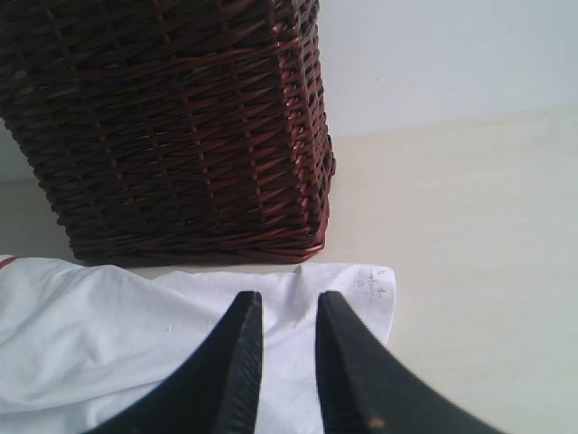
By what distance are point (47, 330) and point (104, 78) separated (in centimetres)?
21.8

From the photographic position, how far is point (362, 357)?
0.273 ft

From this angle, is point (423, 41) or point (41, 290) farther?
point (423, 41)

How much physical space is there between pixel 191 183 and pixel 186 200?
0.02 m

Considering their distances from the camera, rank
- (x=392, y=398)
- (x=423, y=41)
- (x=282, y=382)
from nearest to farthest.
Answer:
1. (x=392, y=398)
2. (x=282, y=382)
3. (x=423, y=41)

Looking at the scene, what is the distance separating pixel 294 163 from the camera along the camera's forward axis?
384mm

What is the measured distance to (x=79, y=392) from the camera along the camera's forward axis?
0.32 metres

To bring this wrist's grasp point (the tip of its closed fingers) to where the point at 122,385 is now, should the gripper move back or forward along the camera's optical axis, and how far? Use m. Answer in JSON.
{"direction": "forward", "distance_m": 0.199}

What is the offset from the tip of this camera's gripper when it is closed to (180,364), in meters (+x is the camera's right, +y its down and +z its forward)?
(-0.081, 0.088, 0.210)

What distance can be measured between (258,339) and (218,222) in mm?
326

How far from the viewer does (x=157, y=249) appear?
1.473 feet

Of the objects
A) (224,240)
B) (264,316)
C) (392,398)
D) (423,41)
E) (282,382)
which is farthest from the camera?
(423,41)

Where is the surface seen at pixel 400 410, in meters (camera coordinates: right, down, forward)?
(0.017, 0.031, 0.067)

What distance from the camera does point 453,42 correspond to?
0.58m

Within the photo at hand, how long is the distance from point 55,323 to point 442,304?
33.0 centimetres

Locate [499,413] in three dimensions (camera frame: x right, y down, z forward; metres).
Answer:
(0.129, 0.130, 0.272)

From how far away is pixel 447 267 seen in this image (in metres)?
0.39

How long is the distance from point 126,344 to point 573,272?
1.177 ft

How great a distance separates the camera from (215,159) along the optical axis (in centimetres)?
38.5

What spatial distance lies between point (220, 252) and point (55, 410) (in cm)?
18.5

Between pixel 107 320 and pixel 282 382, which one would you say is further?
pixel 107 320

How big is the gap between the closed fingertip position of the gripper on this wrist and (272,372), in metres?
0.22

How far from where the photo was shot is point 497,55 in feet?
1.93

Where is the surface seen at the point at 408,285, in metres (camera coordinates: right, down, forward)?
(0.102, 0.073, 0.376)

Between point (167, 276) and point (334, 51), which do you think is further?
point (334, 51)

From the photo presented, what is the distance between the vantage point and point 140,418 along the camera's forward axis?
6.4 cm

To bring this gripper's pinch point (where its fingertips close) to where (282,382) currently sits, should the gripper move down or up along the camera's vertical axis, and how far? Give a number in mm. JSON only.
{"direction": "down", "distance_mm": 94}
